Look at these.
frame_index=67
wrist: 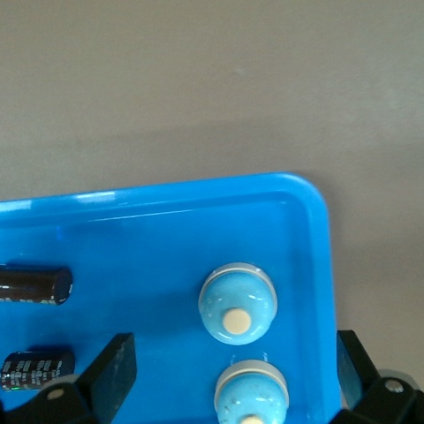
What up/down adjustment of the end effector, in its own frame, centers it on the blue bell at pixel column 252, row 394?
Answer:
I'd say 9.7 cm down.
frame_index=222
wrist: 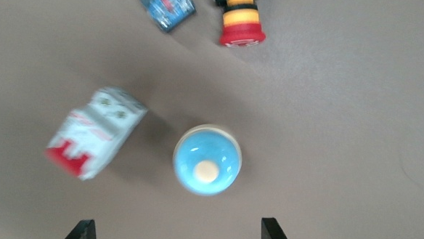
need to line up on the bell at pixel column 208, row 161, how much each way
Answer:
The offset is 2.1 cm right and 1.8 cm up.
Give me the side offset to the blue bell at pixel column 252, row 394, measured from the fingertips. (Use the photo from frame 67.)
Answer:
0.7 cm right.
